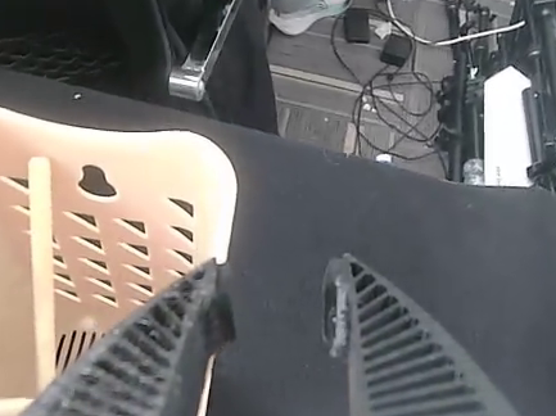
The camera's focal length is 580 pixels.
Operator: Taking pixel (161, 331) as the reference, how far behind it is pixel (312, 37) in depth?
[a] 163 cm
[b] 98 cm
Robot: b
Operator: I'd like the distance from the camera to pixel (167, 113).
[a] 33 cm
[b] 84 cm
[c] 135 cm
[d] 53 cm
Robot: a
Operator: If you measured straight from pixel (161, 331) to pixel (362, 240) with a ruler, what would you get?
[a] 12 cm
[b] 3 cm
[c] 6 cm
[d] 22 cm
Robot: d
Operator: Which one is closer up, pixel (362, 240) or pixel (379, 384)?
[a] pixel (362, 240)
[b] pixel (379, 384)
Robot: b
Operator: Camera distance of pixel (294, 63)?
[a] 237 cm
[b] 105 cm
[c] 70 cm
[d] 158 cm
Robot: b
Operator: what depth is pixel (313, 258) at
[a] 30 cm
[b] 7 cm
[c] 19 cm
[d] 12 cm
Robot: a
